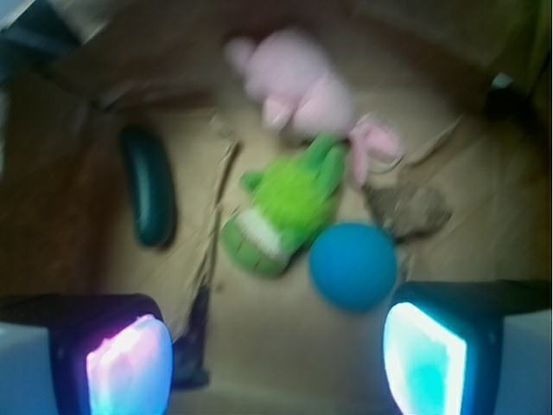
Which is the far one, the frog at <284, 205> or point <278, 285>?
Point <278, 285>.
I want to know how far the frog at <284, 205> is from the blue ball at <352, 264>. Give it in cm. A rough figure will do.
Around 4 cm.
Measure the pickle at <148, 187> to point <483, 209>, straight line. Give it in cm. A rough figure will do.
Around 18 cm.
